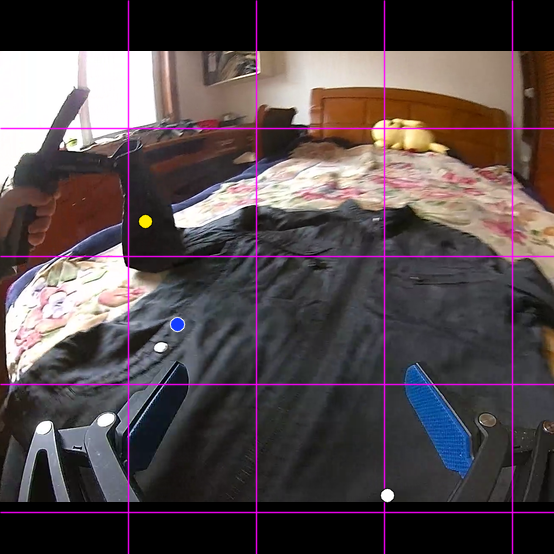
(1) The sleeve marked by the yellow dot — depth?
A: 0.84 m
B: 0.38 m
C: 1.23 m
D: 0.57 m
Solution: B
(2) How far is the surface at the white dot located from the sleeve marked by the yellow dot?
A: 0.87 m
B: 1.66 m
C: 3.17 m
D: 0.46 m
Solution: D
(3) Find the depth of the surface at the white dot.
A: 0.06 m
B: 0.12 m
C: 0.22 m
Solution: B
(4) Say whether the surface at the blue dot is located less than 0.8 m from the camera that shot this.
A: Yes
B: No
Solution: A
